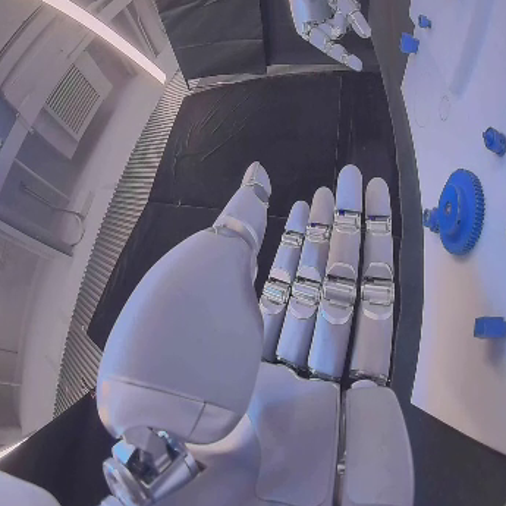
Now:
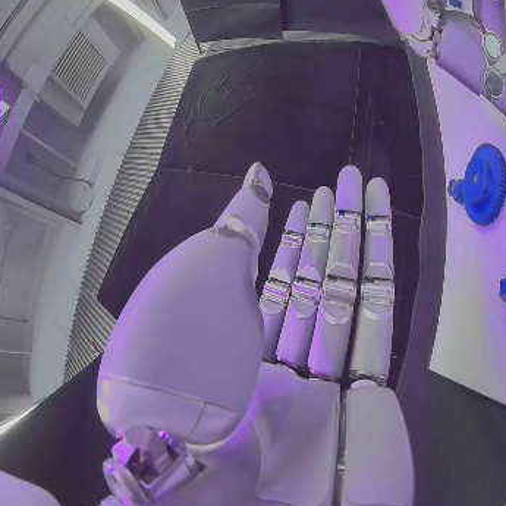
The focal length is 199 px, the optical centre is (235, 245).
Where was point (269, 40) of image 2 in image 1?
[254, 75]
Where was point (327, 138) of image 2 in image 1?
[311, 167]
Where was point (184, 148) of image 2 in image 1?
[173, 183]
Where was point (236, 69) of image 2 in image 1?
[223, 104]
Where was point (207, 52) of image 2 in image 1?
[195, 88]
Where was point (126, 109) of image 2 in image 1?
[118, 143]
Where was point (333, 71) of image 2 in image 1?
[316, 101]
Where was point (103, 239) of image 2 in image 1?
[93, 273]
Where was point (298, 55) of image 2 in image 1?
[282, 88]
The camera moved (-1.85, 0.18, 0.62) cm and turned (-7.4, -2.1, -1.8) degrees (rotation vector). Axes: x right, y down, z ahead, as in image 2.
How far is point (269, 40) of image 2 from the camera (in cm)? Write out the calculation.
In image 1: (254, 75)
Lens distortion: too large to triangulate
Depth by eye ≈ 98.2 cm
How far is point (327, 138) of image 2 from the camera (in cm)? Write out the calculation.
In image 1: (311, 167)
Lens distortion: too large to triangulate
Depth by eye ≈ 71.8 cm
